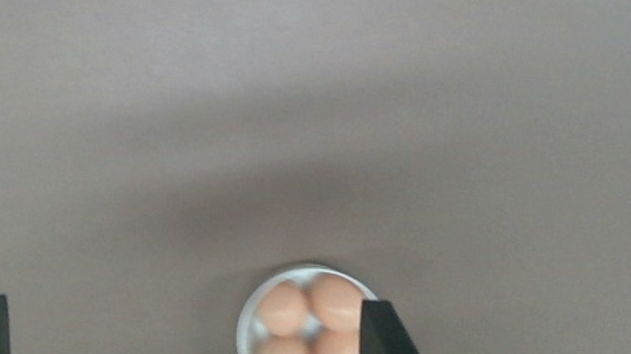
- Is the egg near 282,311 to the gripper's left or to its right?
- right
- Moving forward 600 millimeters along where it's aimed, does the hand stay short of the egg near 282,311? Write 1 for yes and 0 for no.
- 0
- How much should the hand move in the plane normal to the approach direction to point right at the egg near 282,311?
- 55 millimeters right, then 146 millimeters down
